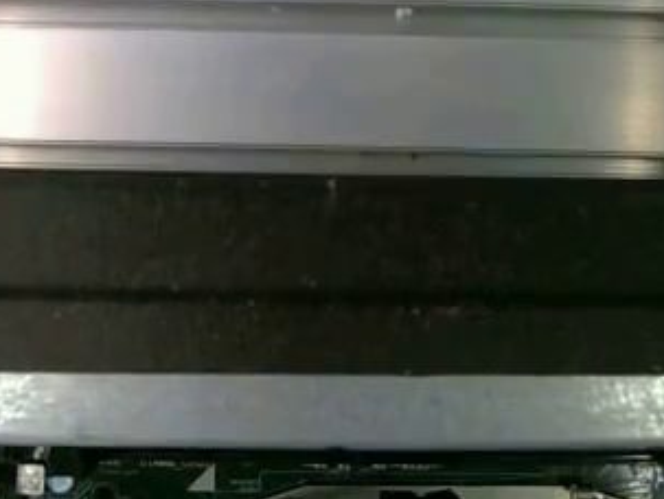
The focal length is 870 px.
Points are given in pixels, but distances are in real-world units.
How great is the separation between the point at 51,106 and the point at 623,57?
0.527 ft

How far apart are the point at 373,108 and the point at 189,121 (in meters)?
0.051

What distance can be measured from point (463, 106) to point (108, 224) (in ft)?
0.634

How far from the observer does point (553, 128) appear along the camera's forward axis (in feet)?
0.795

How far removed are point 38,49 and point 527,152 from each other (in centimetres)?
13.9

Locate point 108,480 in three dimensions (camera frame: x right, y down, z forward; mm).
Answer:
(-52, 54, 209)

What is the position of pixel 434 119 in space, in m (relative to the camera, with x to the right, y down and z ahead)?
(0.029, -0.037, 0.241)

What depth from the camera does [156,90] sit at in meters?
0.239

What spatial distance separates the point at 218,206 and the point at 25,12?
203mm

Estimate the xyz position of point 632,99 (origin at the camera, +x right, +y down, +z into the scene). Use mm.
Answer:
(85, -43, 242)

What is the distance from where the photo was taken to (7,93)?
0.239 metres

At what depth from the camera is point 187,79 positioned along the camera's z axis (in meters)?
0.239

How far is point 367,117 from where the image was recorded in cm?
24.2

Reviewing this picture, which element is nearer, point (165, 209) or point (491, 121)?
point (165, 209)

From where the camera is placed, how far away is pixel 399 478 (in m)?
0.208

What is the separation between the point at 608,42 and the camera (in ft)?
0.786

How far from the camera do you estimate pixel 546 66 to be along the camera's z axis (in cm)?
24.1

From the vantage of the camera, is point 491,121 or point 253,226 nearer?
point 253,226

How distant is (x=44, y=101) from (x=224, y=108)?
0.163 ft

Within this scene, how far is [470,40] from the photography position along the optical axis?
9.43 inches
